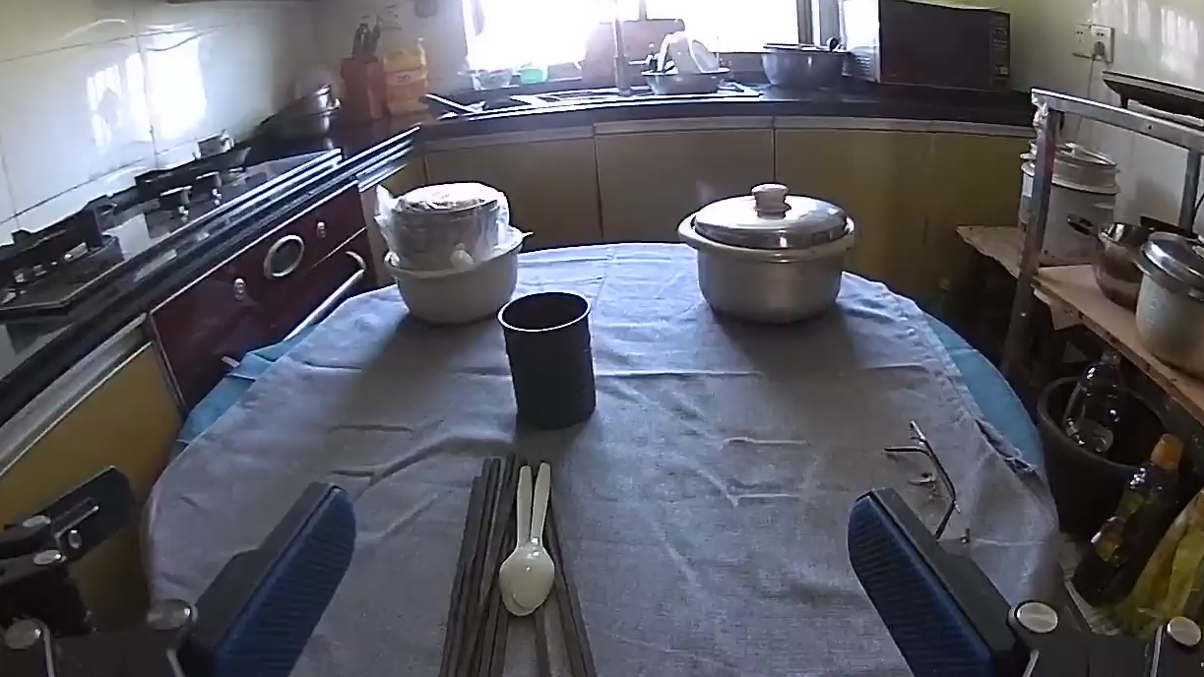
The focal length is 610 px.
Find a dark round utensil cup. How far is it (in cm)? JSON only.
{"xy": [555, 400], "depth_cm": 53.3}
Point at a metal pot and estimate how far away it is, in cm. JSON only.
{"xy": [769, 263], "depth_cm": 63.1}
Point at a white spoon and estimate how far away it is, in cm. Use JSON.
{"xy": [528, 570], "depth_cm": 37.2}
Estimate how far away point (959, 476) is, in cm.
41.3
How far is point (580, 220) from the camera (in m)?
1.48
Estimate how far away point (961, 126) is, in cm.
127.8
